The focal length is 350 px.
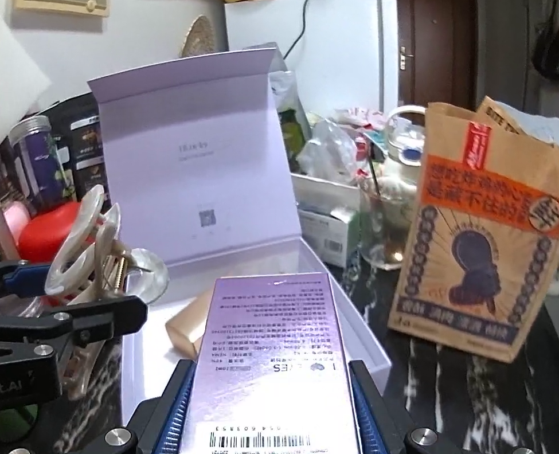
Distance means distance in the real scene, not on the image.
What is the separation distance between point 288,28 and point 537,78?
238.0 centimetres

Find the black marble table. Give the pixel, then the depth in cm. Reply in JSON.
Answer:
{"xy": [462, 399], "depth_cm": 27.5}

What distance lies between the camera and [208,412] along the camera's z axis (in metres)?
0.089

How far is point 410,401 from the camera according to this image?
0.283m

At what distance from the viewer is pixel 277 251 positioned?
1.439 ft

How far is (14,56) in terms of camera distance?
0.373 metres

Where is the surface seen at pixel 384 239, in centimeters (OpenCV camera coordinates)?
(14.9, 1.6, 48.7)

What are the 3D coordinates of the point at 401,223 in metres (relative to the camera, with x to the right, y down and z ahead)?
(0.173, -0.008, 0.485)

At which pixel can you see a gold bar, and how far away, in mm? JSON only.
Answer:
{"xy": [184, 327], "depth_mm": 332}

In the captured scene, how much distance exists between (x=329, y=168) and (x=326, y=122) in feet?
0.245

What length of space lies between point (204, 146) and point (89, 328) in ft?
1.048

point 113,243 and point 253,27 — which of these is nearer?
point 113,243

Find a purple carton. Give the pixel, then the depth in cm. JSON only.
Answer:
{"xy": [272, 365], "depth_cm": 10.6}

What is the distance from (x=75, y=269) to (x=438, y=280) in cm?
30.3

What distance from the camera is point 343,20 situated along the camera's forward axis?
876 mm

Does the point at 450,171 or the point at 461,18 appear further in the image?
the point at 461,18

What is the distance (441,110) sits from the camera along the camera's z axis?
288mm

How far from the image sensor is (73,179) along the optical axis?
0.397 metres

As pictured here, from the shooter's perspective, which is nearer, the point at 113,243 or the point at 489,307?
the point at 113,243

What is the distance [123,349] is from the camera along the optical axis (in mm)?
287
